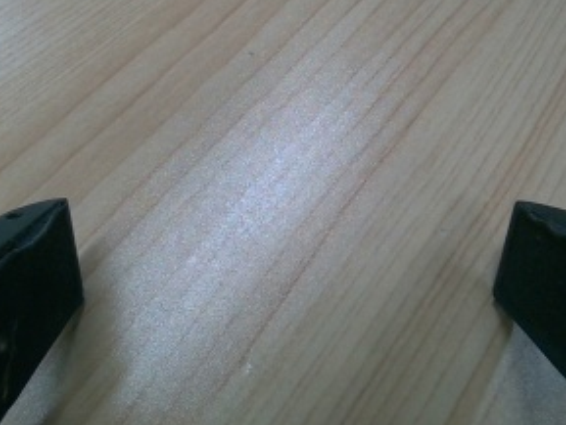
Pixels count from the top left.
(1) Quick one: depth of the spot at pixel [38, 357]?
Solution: 6.9 cm
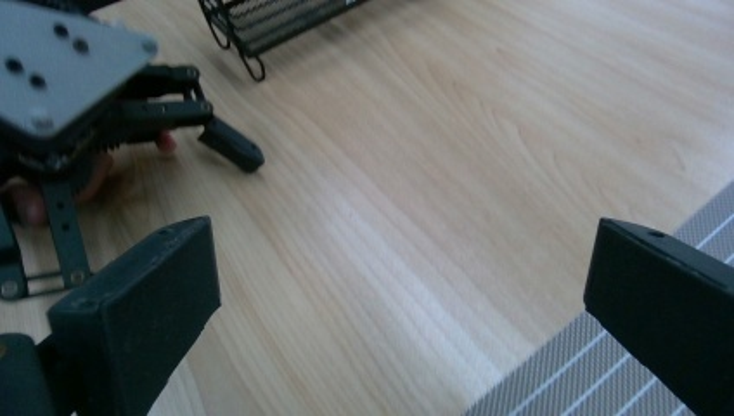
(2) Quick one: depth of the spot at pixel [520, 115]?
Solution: 26.3 cm
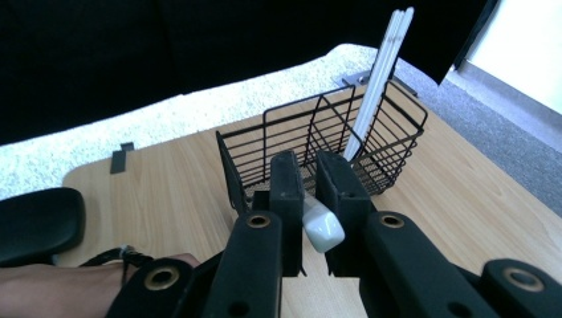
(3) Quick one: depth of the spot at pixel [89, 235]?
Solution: 35.6 cm
